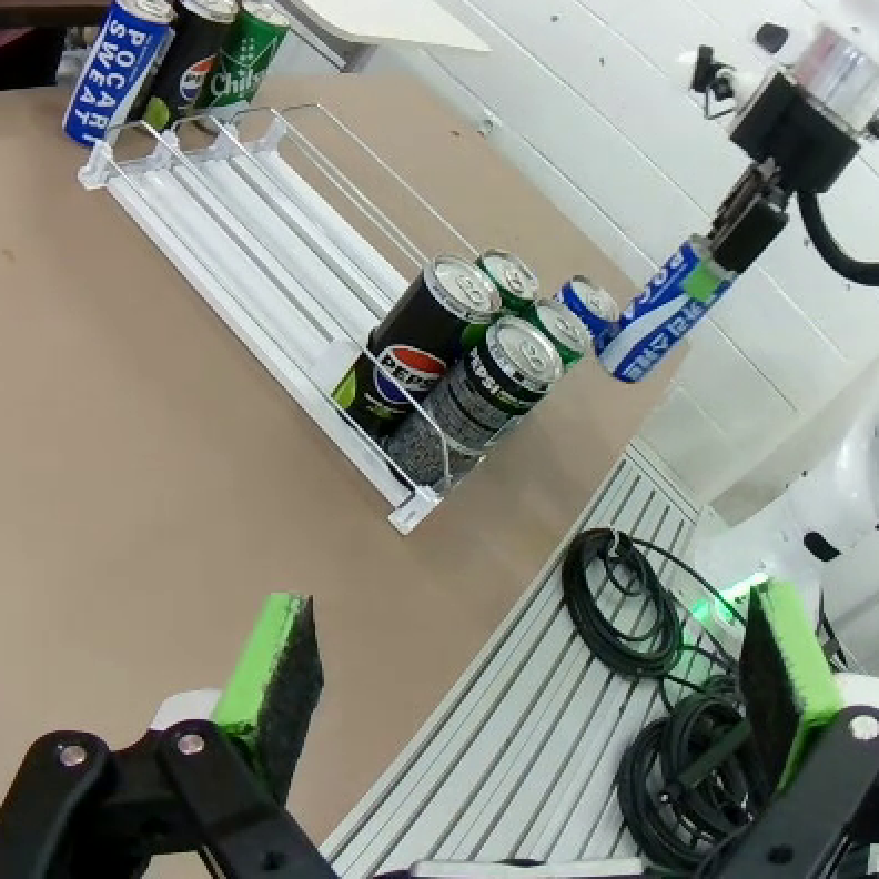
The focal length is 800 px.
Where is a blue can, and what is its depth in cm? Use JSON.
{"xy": [686, 289], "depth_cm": 59.1}
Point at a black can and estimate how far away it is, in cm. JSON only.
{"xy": [207, 12], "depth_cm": 62.2}
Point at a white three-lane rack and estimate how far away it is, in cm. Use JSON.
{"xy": [267, 214], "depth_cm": 69.9}
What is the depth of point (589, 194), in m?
2.020
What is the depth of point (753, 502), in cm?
204.9
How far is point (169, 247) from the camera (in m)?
0.592
